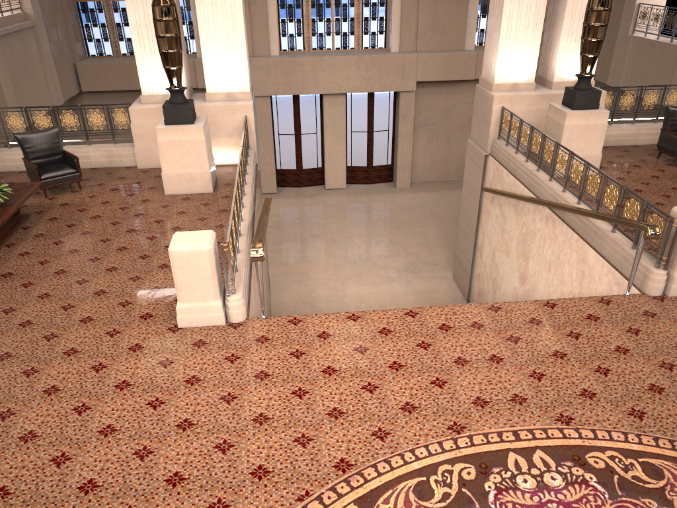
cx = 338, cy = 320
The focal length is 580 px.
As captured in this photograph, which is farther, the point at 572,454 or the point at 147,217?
the point at 147,217

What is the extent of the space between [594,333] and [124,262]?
5.05 m

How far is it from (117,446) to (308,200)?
43.3 feet

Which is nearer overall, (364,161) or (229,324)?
(229,324)

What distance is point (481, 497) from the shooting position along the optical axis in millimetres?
3766

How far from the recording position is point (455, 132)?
677 inches

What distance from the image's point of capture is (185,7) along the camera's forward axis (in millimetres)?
15110

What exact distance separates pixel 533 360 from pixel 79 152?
319 inches

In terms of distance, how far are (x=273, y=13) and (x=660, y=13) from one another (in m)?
9.41

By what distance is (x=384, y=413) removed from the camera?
14.6ft

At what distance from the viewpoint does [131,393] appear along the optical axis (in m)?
4.70

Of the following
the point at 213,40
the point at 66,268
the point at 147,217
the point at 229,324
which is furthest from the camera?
the point at 213,40

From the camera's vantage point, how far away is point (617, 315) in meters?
5.60

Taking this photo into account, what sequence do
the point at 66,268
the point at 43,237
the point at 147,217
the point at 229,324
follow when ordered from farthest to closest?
the point at 147,217 > the point at 43,237 > the point at 66,268 > the point at 229,324

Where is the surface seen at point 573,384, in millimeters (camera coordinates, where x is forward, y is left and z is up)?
(4721, -1905, -516)

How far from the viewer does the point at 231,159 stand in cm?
970

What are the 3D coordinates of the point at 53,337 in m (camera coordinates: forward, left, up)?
(5.40, 2.64, -0.16)

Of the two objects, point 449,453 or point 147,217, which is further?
point 147,217

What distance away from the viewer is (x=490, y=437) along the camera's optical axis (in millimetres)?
4231

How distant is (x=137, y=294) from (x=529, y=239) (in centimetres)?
563

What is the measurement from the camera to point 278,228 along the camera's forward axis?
14.9 meters

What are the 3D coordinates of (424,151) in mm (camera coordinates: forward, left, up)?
(17409, -2559, 5071)

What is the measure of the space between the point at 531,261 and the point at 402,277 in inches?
168
